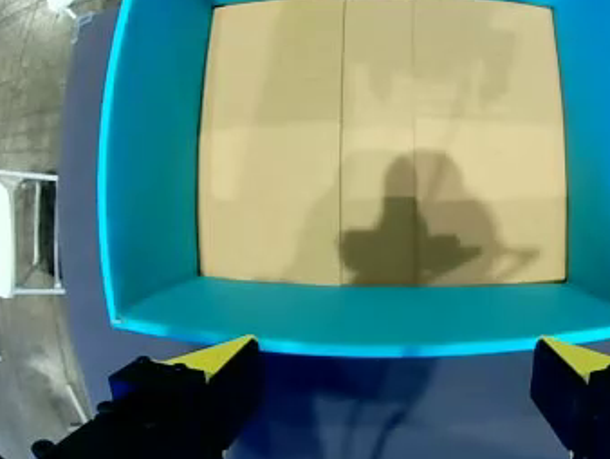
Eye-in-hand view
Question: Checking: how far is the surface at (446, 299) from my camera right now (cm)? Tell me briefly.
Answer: From the lens, the surface at (446, 299) is about 28.2 centimeters away.

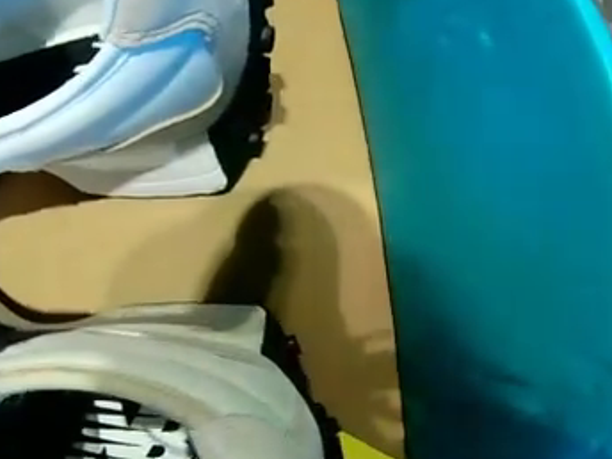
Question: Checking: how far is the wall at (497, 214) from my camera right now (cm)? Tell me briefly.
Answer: From the lens, the wall at (497, 214) is about 9.5 centimeters away.

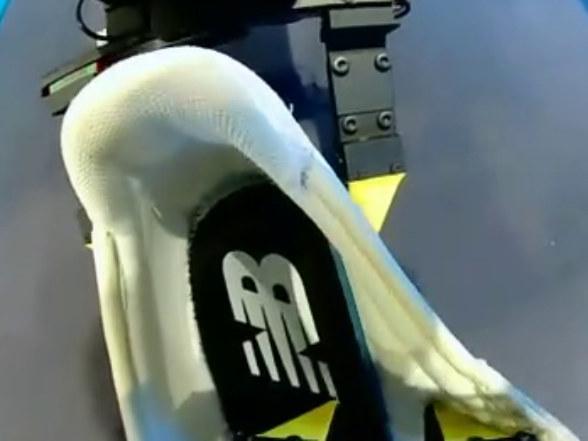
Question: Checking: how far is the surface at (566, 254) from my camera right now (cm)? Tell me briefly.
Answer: From the lens, the surface at (566, 254) is about 16.1 centimeters away.

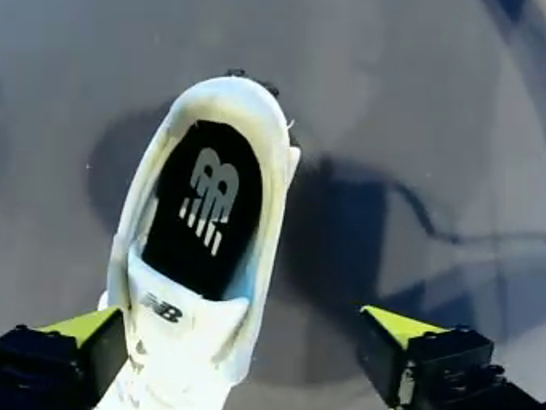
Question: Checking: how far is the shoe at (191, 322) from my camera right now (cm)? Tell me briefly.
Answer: From the lens, the shoe at (191, 322) is about 13.8 centimeters away.

